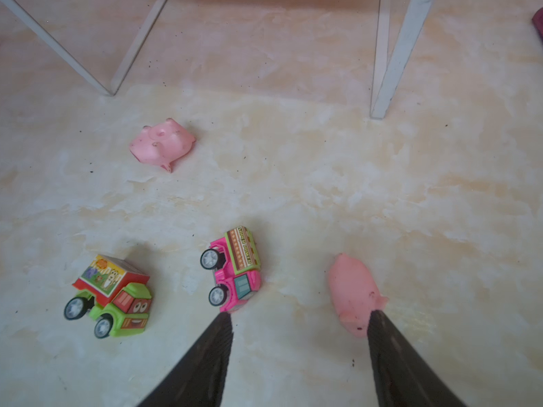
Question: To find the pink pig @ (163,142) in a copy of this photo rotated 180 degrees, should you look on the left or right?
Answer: right

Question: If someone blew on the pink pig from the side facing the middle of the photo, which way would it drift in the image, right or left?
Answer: left

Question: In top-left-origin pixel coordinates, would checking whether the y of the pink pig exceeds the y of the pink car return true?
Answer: no

